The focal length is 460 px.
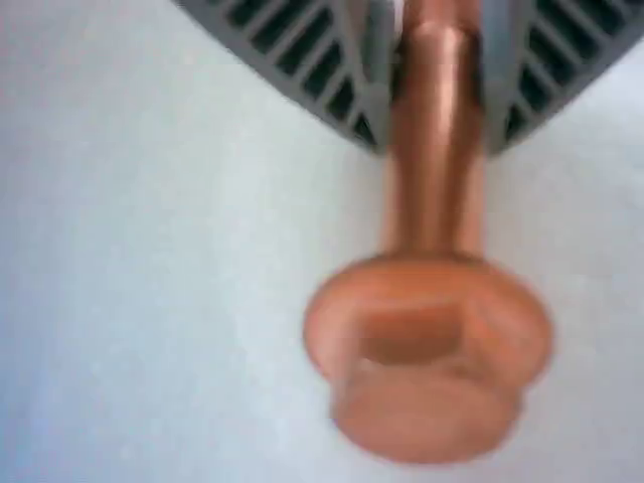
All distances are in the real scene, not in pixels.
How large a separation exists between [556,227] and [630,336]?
5.1cm

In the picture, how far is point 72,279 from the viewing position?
5.14 inches

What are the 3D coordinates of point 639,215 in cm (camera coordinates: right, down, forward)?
(7.3, -0.4, 10.1)

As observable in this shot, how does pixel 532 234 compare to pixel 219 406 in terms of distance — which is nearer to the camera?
pixel 532 234

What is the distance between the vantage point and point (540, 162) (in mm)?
94

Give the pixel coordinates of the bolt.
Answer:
[430,303]

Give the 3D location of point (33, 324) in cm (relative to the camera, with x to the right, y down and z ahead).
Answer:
(-8.8, 2.8, 14.6)

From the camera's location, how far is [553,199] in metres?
0.10

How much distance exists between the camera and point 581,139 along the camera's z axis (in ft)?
0.30

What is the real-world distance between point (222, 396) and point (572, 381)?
0.383 ft

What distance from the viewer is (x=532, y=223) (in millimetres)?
105

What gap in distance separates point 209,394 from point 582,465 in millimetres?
150

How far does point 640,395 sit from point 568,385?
2.5 cm

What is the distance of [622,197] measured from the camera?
0.10 m

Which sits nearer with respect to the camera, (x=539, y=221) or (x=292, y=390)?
(x=539, y=221)

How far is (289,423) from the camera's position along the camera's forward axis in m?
0.18

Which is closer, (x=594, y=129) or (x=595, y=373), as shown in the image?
(x=594, y=129)

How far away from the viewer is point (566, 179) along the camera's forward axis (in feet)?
0.32
